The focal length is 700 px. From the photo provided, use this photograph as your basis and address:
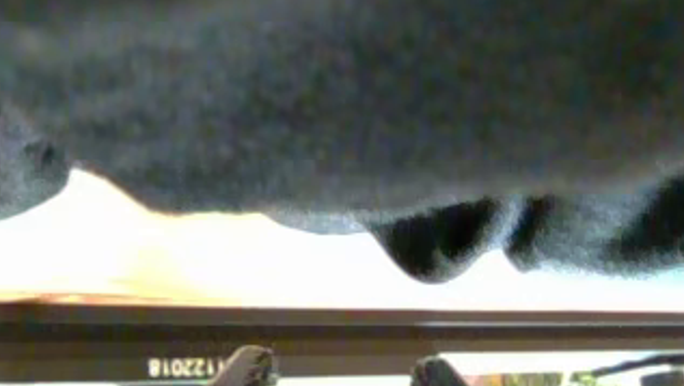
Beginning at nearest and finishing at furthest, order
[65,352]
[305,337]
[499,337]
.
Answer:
[65,352], [305,337], [499,337]

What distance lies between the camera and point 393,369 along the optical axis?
11.66 inches

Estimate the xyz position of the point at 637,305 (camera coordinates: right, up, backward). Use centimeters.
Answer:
(14.1, -5.3, -33.7)

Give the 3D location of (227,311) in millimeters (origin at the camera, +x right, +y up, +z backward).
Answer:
(-44, -46, -278)

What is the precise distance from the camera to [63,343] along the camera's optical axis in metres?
0.26

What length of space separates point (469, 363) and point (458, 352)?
0.039 feet

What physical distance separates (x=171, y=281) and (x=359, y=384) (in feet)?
0.33

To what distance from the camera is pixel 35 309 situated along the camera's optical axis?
25.5 cm

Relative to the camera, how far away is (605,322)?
1.127 ft

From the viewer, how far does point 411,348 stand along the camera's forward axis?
30.2 centimetres

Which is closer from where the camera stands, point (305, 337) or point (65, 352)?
point (65, 352)

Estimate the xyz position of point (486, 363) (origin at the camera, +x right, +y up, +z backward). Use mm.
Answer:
(66, -77, -324)

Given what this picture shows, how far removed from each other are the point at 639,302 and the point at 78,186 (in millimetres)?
272

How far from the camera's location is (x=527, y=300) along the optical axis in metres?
0.31

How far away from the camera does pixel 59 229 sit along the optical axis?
187mm

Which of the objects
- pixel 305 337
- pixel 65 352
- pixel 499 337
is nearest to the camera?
pixel 65 352

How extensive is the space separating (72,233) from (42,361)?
84 mm

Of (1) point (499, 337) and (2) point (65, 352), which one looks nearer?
(2) point (65, 352)

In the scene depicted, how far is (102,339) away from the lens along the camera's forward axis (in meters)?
0.26

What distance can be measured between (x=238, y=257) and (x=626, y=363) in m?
0.24

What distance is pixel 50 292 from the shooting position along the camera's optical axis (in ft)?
0.80

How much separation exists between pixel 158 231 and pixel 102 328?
0.09 m
